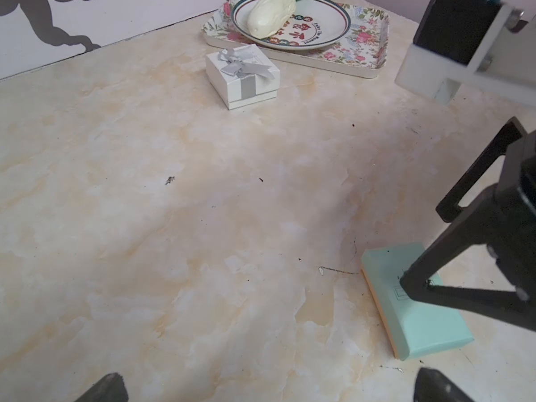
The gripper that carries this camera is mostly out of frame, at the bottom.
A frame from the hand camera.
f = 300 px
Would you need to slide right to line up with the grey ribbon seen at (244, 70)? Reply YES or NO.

NO

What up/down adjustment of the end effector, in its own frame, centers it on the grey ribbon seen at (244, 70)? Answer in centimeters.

You'd move 7.4 cm up.

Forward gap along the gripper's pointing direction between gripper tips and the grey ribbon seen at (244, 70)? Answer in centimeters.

35.2 cm or so.

